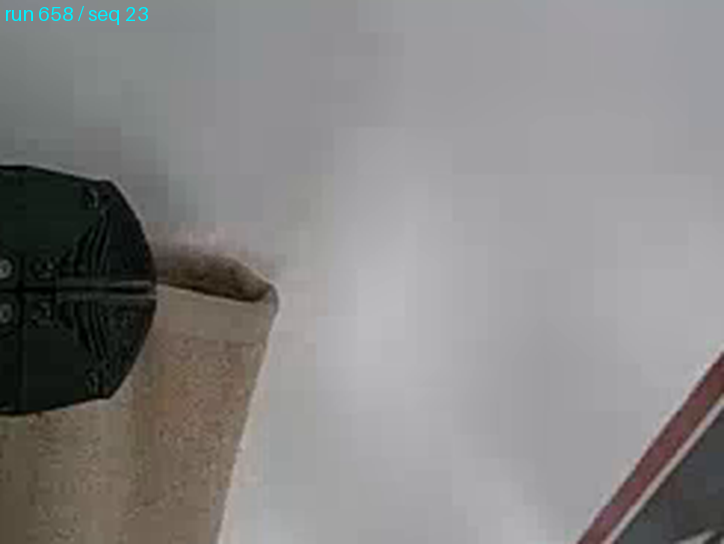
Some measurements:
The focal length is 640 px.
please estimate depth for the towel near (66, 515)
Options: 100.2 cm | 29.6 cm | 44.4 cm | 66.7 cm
29.6 cm

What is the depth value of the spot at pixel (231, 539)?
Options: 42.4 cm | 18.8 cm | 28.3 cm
42.4 cm

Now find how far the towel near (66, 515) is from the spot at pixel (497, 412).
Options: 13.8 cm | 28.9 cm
28.9 cm

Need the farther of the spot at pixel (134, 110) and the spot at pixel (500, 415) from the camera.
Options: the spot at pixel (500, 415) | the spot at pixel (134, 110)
the spot at pixel (500, 415)

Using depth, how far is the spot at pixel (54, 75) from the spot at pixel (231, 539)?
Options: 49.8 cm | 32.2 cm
32.2 cm

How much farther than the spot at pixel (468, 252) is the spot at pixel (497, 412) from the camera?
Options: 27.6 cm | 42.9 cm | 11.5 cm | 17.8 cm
11.5 cm

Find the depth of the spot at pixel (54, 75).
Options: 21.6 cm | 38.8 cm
21.6 cm

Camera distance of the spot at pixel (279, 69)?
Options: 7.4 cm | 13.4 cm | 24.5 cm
24.5 cm

